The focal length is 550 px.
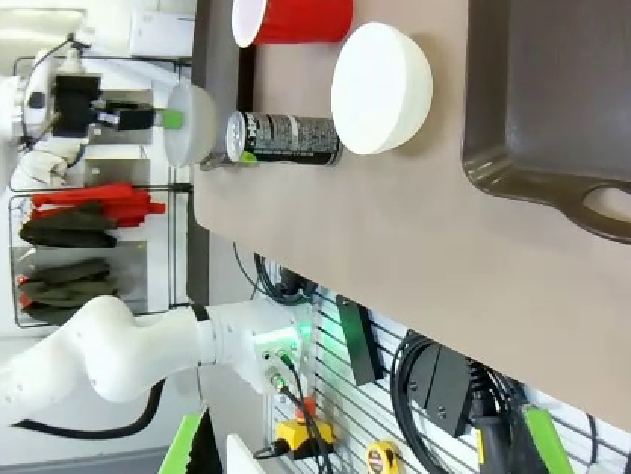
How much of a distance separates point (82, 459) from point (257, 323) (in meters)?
3.912

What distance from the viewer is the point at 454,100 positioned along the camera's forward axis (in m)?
0.424

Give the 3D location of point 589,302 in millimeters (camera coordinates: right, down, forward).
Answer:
(173, 40, 317)

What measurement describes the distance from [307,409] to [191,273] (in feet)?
11.447

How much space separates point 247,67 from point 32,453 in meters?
4.302

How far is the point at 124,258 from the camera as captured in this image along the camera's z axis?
407.6 centimetres

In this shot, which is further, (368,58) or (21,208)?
(21,208)

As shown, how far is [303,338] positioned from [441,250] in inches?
22.51

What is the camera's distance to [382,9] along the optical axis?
1.668 feet

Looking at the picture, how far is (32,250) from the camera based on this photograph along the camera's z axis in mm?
3783

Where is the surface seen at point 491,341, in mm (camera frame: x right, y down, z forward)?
(133, 79, 397)

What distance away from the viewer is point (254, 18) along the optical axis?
51.3cm

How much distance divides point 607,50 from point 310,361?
78.3 centimetres

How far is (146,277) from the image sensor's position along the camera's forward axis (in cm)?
418.1

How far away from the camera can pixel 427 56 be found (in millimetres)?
453

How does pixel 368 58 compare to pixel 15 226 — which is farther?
pixel 15 226

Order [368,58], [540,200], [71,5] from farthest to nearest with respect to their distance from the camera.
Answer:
[71,5]
[368,58]
[540,200]

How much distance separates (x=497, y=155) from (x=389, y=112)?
3.63 inches

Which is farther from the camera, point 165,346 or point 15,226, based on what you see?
point 15,226

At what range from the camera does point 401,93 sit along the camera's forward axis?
0.406 metres

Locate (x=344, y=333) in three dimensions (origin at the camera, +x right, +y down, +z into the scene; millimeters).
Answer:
(44, 149, 840)

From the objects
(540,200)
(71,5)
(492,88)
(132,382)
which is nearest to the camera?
(540,200)

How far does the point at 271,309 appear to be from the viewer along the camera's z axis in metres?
0.998
